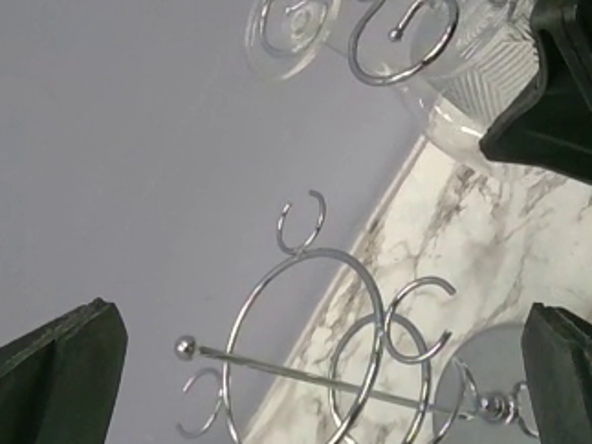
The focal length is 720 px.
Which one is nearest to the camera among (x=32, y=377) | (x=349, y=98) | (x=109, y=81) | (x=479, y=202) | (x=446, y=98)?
(x=32, y=377)

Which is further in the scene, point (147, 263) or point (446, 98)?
point (147, 263)

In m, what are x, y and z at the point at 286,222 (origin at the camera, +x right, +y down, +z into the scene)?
(-0.008, 0.001, 0.764)

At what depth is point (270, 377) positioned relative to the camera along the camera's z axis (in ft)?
2.727

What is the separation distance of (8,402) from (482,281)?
0.578 metres

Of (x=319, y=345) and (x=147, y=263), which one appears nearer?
(x=147, y=263)

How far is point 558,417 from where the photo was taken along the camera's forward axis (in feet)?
0.412

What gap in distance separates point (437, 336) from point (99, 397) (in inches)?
21.80

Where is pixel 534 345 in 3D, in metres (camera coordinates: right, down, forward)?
(0.049, 0.025, 0.143)

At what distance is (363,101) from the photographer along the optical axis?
29.19 inches

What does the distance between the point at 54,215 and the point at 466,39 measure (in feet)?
1.511

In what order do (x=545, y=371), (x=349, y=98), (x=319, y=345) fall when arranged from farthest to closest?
(x=319, y=345), (x=349, y=98), (x=545, y=371)

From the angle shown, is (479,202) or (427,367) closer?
(427,367)

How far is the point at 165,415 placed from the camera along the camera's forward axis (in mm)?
800

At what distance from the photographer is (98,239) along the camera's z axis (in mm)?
680

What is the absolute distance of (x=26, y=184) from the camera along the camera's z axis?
631 mm

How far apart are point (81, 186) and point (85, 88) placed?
0.088 m

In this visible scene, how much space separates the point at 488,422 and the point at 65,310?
40.1 centimetres

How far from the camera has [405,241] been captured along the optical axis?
2.419 ft

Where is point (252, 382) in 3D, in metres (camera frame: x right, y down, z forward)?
(-0.049, 0.184, 0.827)

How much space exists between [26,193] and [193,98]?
166 millimetres

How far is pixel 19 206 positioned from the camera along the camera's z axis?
635 millimetres

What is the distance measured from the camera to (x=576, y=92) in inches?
9.88
